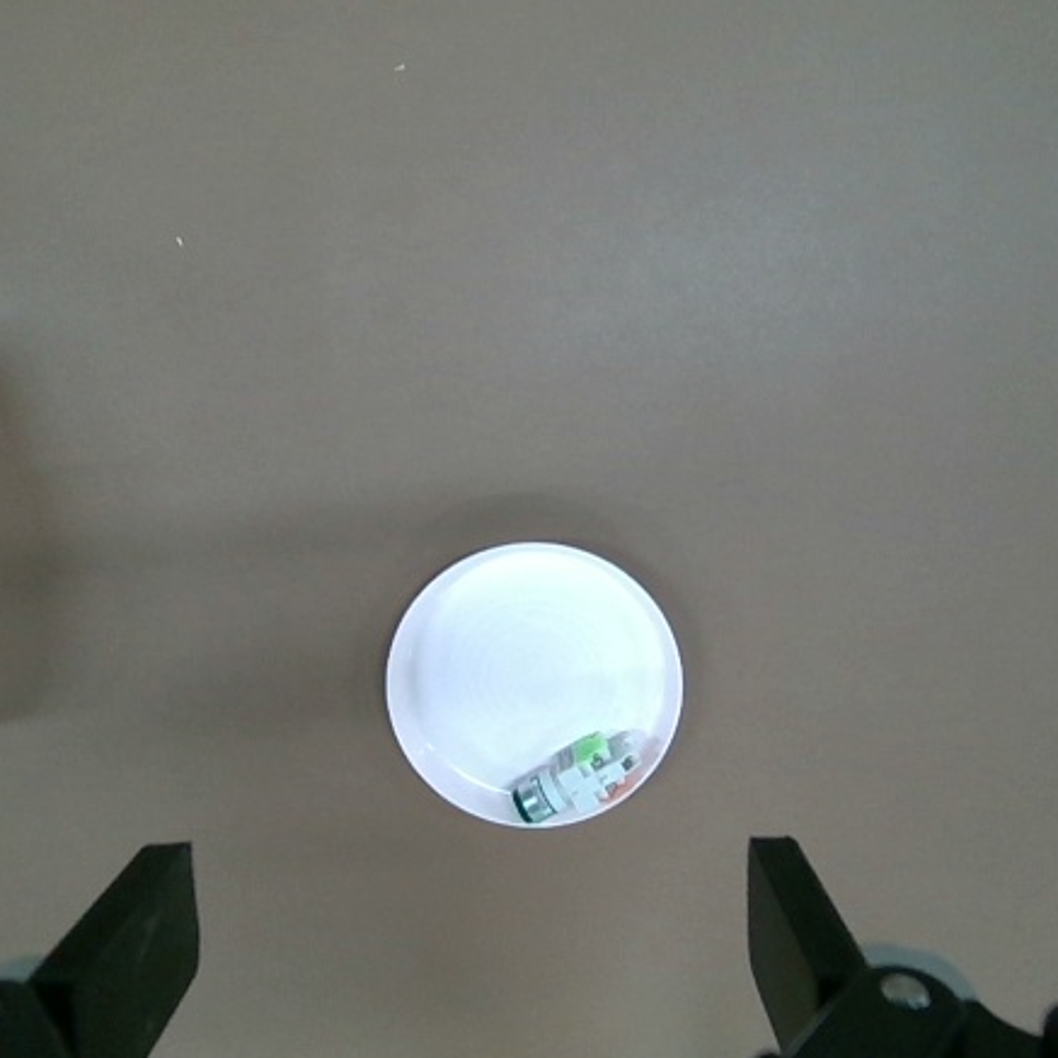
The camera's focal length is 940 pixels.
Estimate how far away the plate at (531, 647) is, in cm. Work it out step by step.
Physical span ≈ 18.4 cm
Edges: (388, 685), (681, 685)
Span in the image = 681 - 388 = 293 px
Depth = focal length × physical span / span in the image = 940 × 18.4 / 293 = 59.0 cm
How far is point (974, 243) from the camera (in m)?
0.556
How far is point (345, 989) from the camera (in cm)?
63.6
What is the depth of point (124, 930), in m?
0.123
